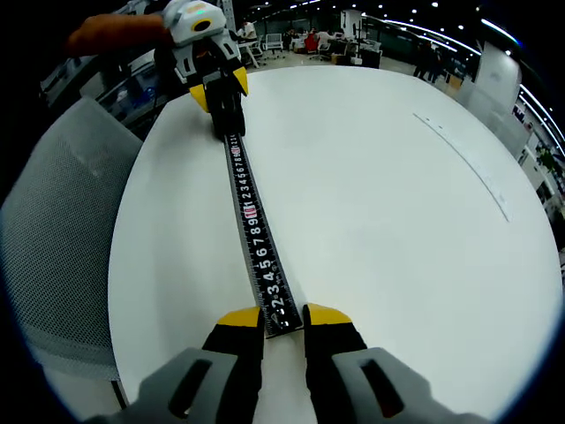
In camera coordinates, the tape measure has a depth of 12 cm.
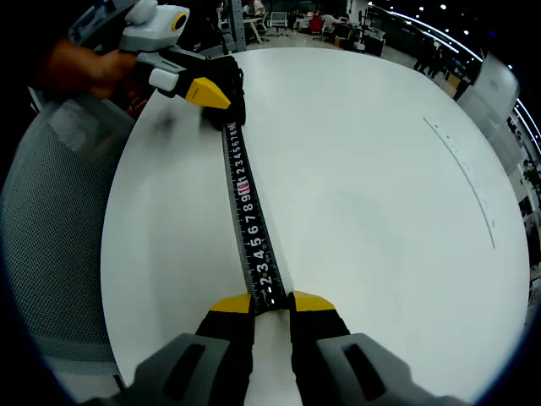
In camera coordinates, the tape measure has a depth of 12 cm.
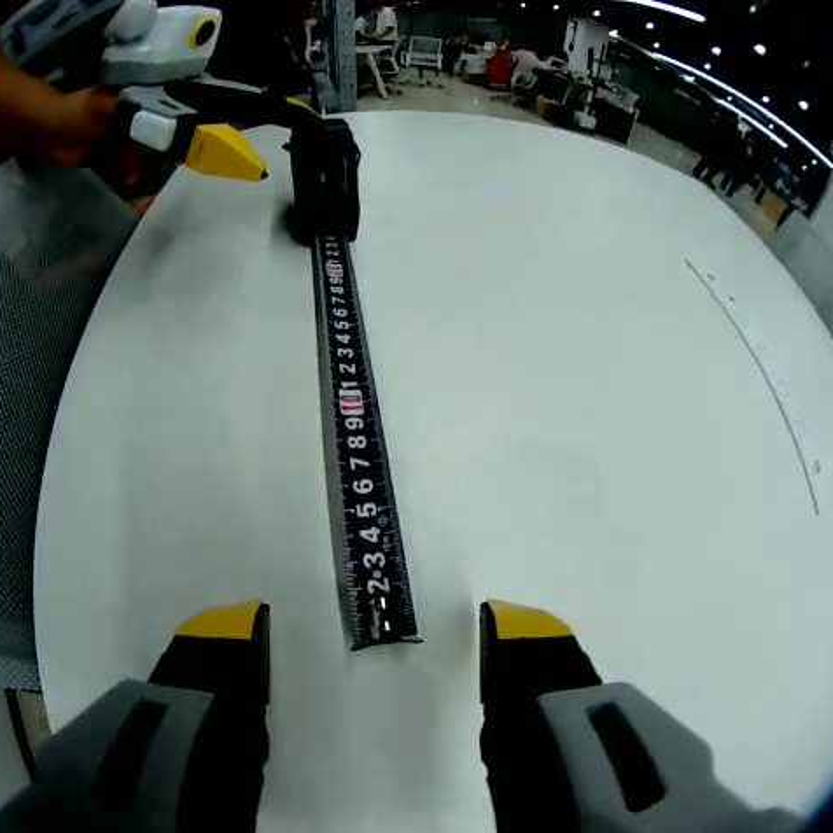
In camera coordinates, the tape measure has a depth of 13 cm.
